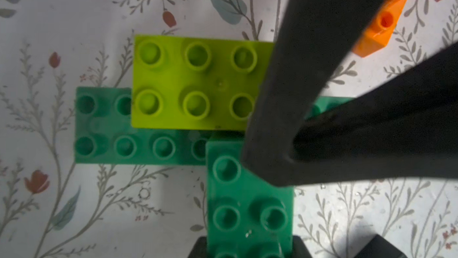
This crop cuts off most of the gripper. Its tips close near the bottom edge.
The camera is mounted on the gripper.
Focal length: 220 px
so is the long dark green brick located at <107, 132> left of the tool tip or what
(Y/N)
Y
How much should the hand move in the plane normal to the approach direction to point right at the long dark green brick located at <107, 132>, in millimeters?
The gripper should go 63 millimeters left and 41 millimeters up.
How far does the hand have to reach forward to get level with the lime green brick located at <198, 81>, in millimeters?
Approx. 13 millimeters.
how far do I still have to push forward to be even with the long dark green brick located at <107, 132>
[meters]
About 0.02 meters, forward only.
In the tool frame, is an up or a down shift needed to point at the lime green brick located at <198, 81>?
In the tool frame, the vertical direction toward the lime green brick located at <198, 81> is up.
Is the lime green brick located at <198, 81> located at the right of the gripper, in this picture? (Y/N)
N
